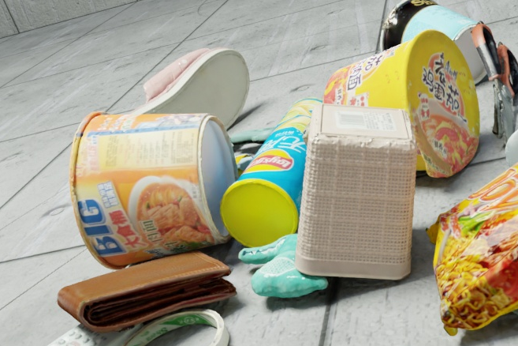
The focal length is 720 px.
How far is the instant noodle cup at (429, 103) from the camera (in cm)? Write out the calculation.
Edge pixels: (340, 68), (470, 162)
Physical size parallel to the image plane ≈ 15.7 cm
Size in pixels = √((470 − 340)² + (162 − 68)²) = 160 px
Depth = focal length × physical size / size in pixels = 720 × 15.7 / 160 = 70.7 cm
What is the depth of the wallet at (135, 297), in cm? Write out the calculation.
Edge pixels: (71, 315), (229, 267)
Physical size parallel to the image plane ≈ 13.4 cm
Size in pixels = √((229 − 71)² + (315 − 267)²) = 165 px
Depth = focal length × physical size / size in pixels = 720 × 13.4 / 165 = 58.5 cm
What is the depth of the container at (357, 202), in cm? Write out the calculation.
Edge pixels: (357, 106), (357, 278)
Physical size parallel to the image plane ≈ 13.3 cm
Size in pixels = 278 − 106 = 172 px
Depth = focal length × physical size / size in pixels = 720 × 13.3 / 172 = 55.7 cm
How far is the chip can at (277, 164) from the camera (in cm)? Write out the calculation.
Edge pixels: (294, 104), (267, 244)
Physical size parallel to the image plane ≈ 14.3 cm
Size in pixels = √((294 − 267)² + (244 − 104)²) = 143 px
Depth = focal length × physical size / size in pixels = 720 × 14.3 / 143 = 72.0 cm
